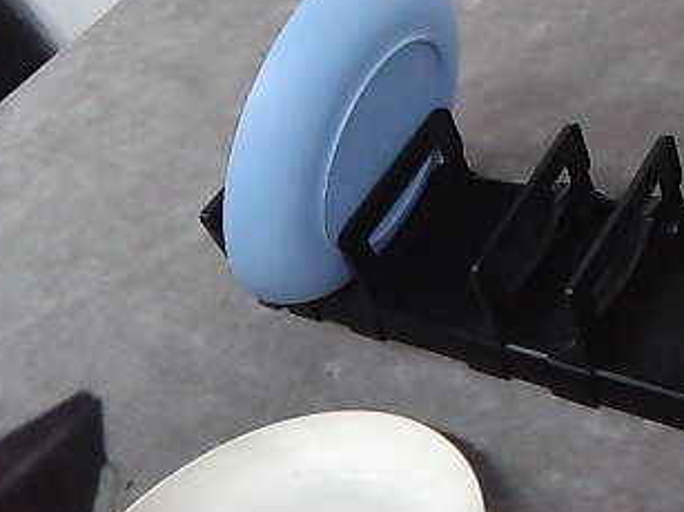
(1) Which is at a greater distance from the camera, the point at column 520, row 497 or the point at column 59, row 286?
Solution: point at column 59, row 286
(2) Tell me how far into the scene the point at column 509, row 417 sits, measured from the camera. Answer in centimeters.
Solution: 48.9
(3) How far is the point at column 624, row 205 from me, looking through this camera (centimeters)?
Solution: 44.9
